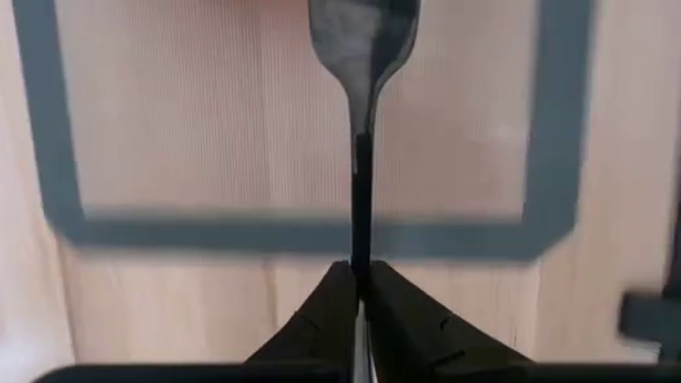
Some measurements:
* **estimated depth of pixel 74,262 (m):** 0.248
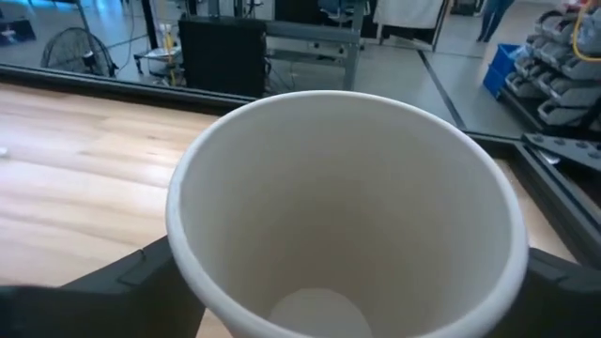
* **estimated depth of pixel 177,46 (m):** 2.942
